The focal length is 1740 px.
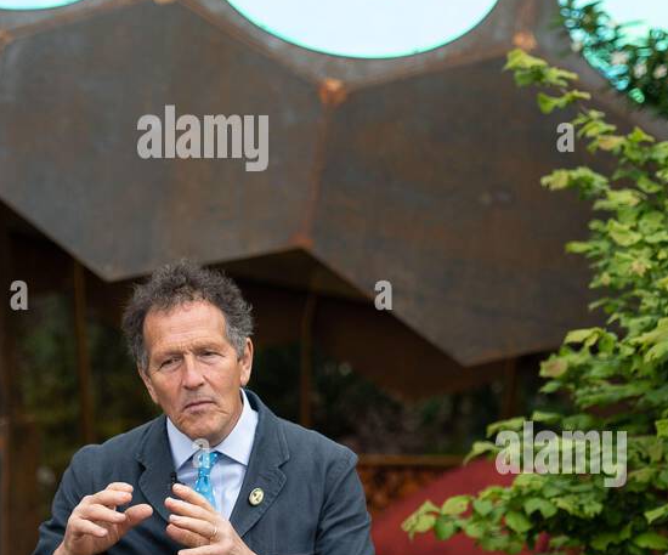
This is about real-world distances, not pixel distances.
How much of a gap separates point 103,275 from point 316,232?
38.0 inches

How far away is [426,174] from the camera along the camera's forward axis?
7.88 meters

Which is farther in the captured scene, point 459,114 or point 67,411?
point 67,411

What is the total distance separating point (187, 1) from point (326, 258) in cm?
136

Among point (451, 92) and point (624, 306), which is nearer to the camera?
point (624, 306)

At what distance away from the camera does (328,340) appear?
9183 mm

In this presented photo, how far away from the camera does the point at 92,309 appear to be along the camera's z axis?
9571 millimetres

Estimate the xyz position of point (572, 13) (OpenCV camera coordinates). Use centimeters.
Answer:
(103, -114, 753)

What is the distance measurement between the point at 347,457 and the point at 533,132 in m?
4.81

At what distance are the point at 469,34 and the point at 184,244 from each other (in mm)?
1646

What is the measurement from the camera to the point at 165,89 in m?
7.77

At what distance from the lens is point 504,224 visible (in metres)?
7.93

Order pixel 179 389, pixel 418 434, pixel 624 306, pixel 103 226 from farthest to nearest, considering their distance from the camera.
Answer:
pixel 418 434 → pixel 103 226 → pixel 624 306 → pixel 179 389

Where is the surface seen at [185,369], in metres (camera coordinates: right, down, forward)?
(-0.28, 0.17, 3.24)

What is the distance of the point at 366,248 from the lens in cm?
776

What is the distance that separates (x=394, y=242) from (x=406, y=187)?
0.26 meters

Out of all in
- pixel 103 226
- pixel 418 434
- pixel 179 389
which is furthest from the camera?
pixel 418 434

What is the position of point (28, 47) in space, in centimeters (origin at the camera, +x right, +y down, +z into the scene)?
(-140, -105, 783)

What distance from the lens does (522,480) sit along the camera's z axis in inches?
228

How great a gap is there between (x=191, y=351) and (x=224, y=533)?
435 millimetres

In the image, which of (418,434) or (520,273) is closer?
(520,273)

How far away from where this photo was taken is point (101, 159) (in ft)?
25.5

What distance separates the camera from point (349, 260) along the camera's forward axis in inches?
304
